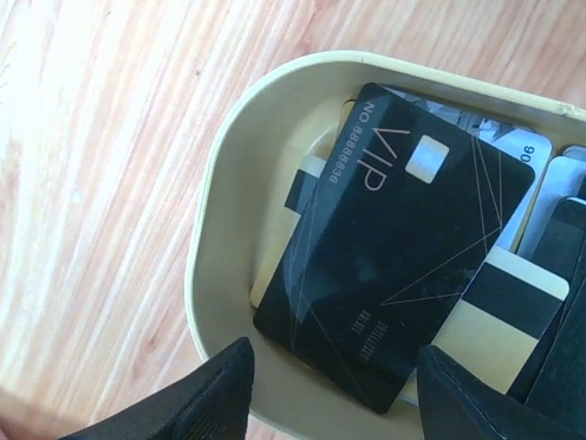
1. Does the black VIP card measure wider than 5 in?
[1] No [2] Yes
1
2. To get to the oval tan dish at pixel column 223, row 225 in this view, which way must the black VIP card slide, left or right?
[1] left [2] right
1
